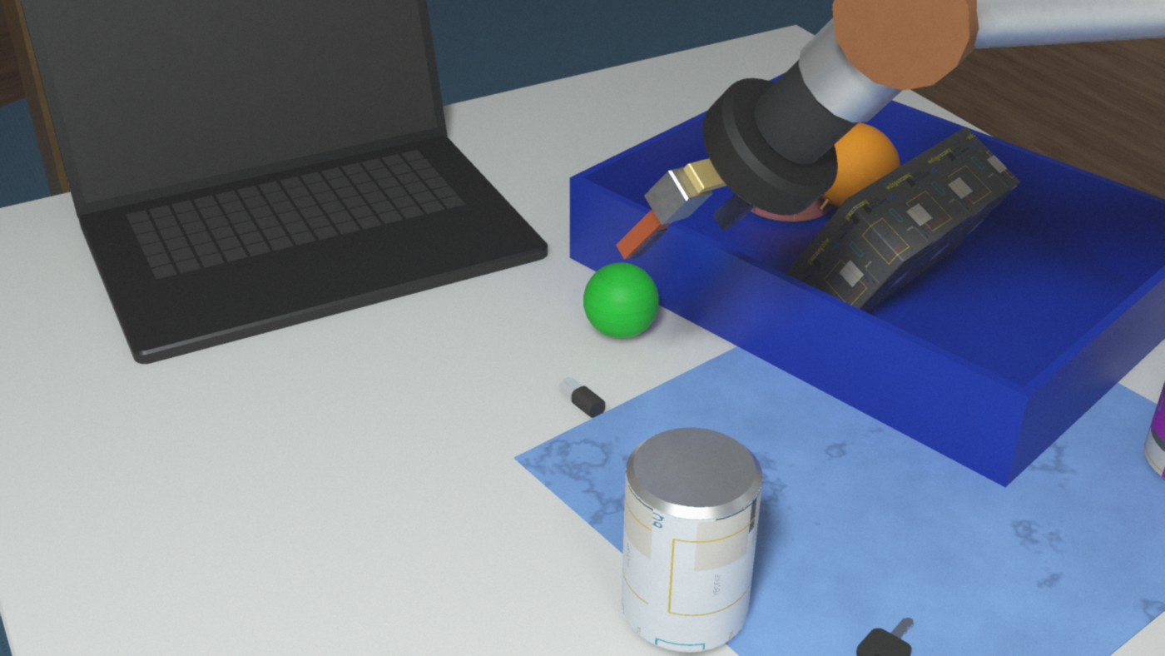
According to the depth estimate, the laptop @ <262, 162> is 1191 mm from the camera.
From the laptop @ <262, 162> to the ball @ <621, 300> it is 399 mm.
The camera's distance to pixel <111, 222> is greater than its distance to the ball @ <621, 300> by 148 mm.
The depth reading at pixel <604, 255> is 1072 mm.
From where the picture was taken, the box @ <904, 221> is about 964 mm away.
